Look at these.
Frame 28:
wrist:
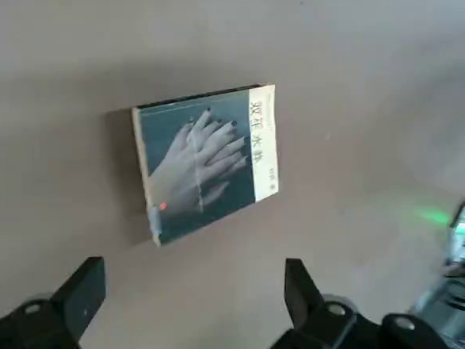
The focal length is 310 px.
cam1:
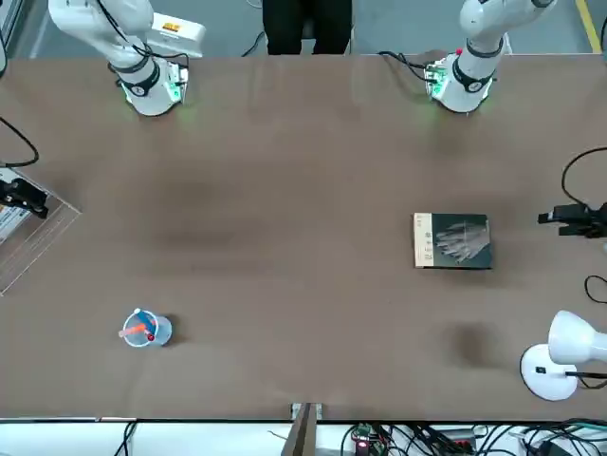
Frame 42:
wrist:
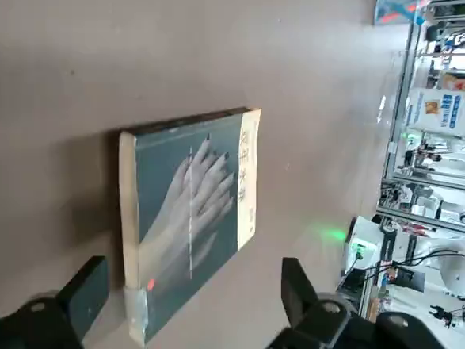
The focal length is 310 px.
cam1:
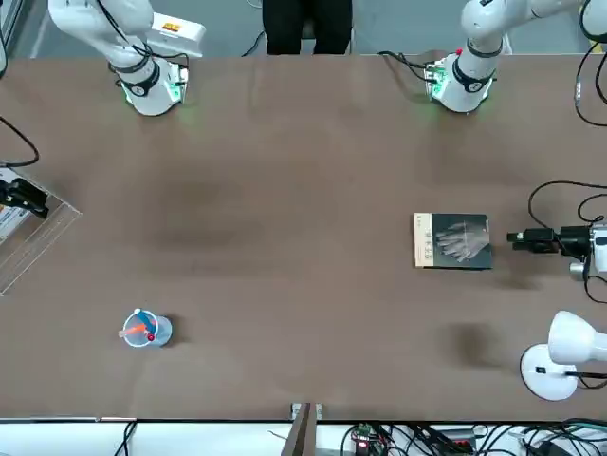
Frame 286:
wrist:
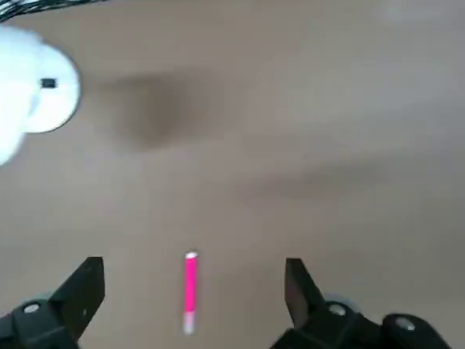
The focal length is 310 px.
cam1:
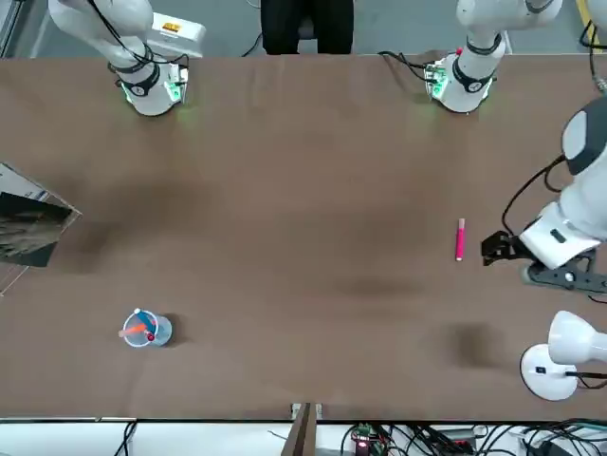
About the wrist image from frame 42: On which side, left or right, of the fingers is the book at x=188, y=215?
Left
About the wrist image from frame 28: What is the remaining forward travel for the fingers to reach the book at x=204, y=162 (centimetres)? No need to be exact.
23 cm
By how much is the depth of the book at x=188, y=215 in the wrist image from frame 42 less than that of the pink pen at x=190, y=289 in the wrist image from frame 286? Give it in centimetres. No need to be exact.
24 cm
